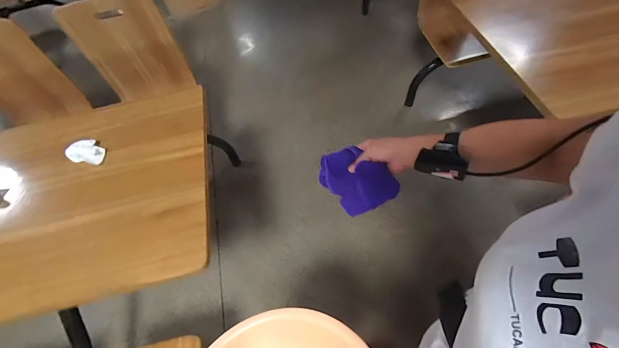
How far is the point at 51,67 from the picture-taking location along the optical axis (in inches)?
46.72

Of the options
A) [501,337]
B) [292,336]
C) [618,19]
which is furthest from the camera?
[618,19]

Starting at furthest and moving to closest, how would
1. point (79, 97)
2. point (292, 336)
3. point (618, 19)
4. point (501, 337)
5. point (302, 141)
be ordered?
point (302, 141)
point (79, 97)
point (618, 19)
point (292, 336)
point (501, 337)

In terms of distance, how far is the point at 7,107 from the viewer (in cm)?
124.8

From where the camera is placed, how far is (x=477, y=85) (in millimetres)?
1587

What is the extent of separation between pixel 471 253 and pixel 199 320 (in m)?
1.16

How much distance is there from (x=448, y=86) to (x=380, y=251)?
99.9cm

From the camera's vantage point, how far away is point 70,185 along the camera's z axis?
0.74m

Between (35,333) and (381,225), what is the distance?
1501 mm

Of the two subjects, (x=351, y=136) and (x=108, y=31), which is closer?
(x=108, y=31)

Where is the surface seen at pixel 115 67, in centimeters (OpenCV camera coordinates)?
(-81.6, -44.8, 122.7)

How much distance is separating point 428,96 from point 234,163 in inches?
45.76

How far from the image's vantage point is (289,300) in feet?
4.05

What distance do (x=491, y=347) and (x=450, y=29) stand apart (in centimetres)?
141.8

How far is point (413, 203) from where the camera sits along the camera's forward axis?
130.7 centimetres

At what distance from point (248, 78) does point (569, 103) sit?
169.5 centimetres

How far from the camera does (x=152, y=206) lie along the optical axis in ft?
2.29

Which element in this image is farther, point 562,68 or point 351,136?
point 351,136

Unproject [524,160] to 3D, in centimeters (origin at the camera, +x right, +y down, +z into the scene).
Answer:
(29.8, -1.9, 40.5)

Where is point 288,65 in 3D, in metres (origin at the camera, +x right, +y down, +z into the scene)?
(-0.143, -0.741, 1.995)

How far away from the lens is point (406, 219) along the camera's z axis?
1.32m

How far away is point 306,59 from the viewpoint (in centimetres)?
200.6

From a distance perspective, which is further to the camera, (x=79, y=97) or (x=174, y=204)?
(x=79, y=97)
